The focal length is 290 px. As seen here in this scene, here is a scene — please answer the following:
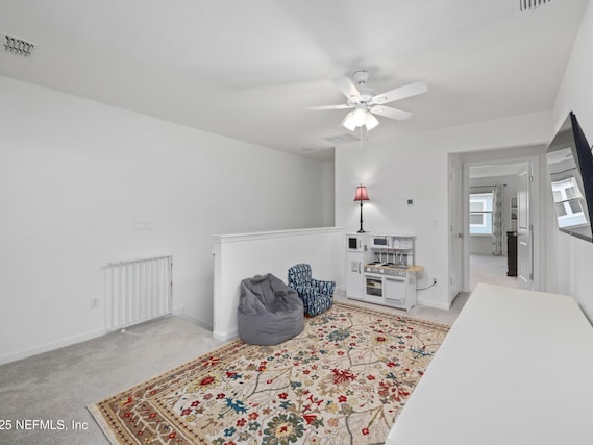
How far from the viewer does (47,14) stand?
1806mm

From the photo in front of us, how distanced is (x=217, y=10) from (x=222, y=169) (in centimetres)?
282

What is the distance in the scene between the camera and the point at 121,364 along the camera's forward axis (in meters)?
2.55

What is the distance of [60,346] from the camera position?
2.89 m

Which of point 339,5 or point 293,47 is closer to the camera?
point 339,5

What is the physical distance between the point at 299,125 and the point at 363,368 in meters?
2.94

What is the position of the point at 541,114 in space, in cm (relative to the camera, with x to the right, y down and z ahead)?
(282, -125, 318)

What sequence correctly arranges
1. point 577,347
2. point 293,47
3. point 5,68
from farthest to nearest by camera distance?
1. point 5,68
2. point 293,47
3. point 577,347

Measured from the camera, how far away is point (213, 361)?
257cm

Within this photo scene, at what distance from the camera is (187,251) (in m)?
3.95

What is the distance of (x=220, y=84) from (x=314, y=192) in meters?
3.77

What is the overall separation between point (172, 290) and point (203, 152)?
76.2 inches

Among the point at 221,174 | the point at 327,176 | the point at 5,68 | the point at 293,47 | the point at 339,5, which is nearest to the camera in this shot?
the point at 339,5

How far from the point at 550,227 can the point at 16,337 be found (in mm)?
6022

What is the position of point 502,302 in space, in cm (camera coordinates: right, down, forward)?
(126, 49, 169)

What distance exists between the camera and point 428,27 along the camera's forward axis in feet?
5.86

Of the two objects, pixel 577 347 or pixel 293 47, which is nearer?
pixel 577 347

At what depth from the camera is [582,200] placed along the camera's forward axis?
1.06m

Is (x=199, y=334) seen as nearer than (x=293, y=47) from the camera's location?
No

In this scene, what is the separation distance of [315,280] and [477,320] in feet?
8.66

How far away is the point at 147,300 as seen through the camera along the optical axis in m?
3.46

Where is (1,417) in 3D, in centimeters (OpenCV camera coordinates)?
(-189, 125, 191)

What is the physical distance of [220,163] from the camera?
4385 millimetres
